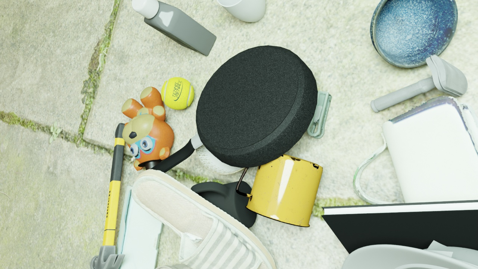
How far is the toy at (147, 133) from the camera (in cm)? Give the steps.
Edge pixels: (128, 98), (152, 167)
True span ≈ 14.8 cm
Span in pixels = √((152 − 128)² + (167 − 98)²) = 73 px
Focal length ≈ 340 px
Depth = focal length × true span / span in pixels = 340 × 14.8 / 73 = 68.9 cm
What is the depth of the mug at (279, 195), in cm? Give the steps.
Edge pixels: (253, 182), (316, 197)
True span ≈ 9.8 cm
Span in pixels = √((316 − 253)² + (197 − 182)²) = 65 px
Depth = focal length × true span / span in pixels = 340 × 9.8 / 65 = 51.3 cm
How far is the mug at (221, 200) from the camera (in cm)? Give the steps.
Edge pixels: (194, 185), (253, 224)
True span ≈ 11.9 cm
Span in pixels = √((253 − 194)² + (224 − 185)²) = 71 px
Depth = focal length × true span / span in pixels = 340 × 11.9 / 71 = 57.0 cm
